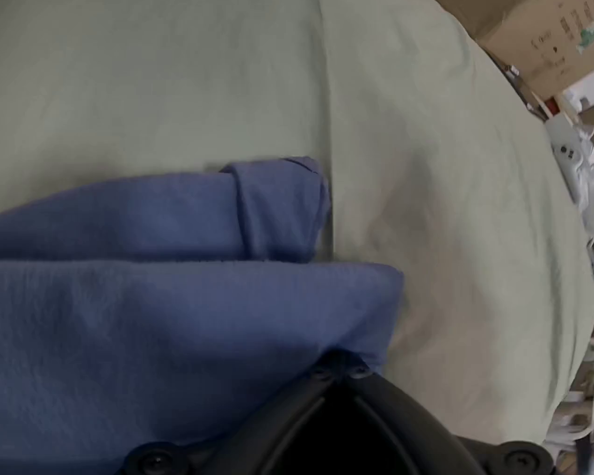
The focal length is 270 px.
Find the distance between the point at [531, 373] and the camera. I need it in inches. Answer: Approximately 5.1 in.
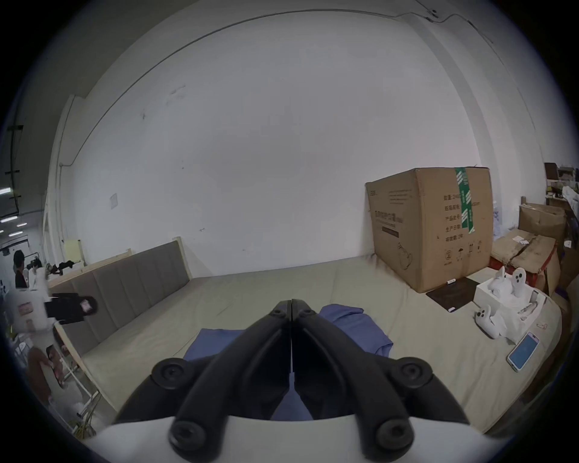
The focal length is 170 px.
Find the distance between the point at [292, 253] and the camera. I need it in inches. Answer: Approximately 47.0 in.
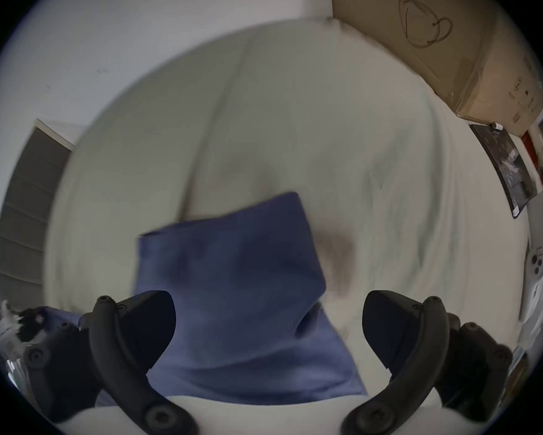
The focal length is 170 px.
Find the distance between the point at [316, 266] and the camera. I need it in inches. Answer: Approximately 4.9 in.
